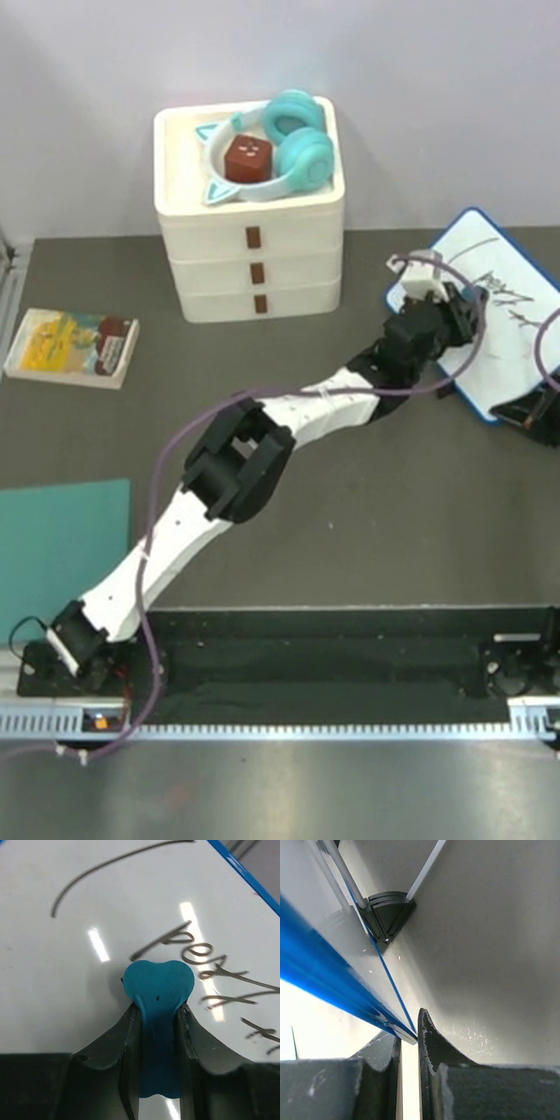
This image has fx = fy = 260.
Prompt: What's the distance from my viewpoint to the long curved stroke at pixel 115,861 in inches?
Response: 6.2 in

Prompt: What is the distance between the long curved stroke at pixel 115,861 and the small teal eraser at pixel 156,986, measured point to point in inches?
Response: 3.3 in

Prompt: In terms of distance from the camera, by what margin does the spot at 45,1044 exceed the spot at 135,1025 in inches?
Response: 1.5 in

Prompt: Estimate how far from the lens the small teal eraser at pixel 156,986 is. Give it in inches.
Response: 5.1 in

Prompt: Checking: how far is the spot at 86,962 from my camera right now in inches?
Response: 6.0 in

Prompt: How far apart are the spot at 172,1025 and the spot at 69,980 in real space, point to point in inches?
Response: 2.6 in

